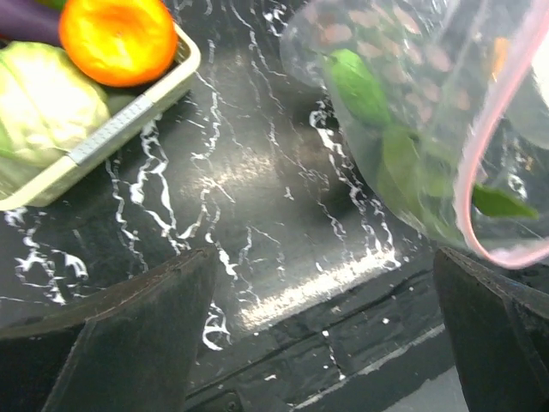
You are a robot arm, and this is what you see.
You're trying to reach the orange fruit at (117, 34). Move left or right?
Left.
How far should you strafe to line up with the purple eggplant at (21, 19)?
About 9.9 inches to the left, I think.
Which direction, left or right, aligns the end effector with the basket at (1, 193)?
Left for the basket.
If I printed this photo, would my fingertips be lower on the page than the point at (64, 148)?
Yes.
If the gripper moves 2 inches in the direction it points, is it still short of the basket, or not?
yes
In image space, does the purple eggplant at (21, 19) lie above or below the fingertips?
In the photo, the purple eggplant at (21, 19) is above the fingertips.
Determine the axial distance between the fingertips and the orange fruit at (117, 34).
The orange fruit at (117, 34) is 8.1 inches ahead.
